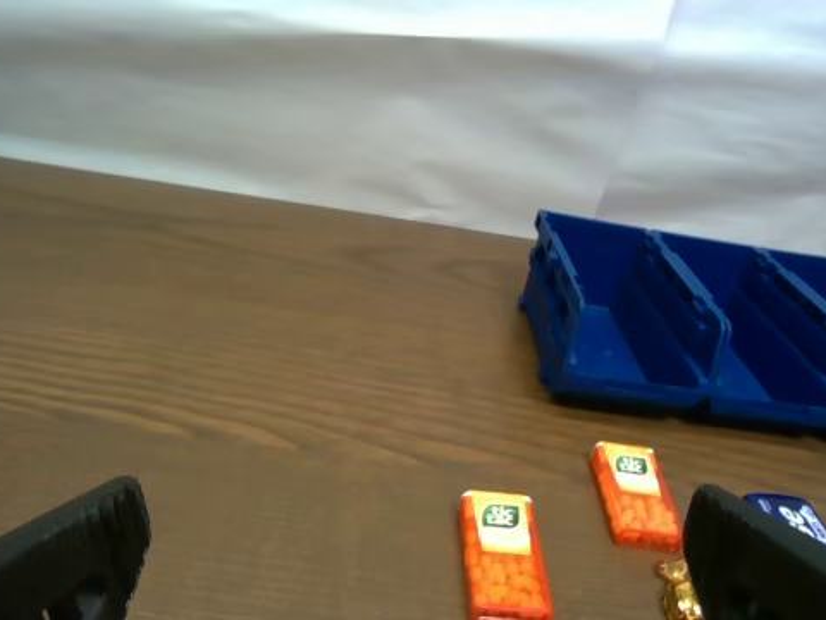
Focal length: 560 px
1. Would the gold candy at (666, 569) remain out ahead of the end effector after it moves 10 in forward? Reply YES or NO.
NO
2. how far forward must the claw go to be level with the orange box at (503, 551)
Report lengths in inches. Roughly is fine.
5
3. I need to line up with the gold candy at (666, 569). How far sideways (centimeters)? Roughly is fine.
13 right
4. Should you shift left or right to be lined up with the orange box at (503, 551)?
right
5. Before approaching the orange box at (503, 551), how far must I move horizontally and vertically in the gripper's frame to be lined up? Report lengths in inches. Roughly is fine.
2 right, 6 down
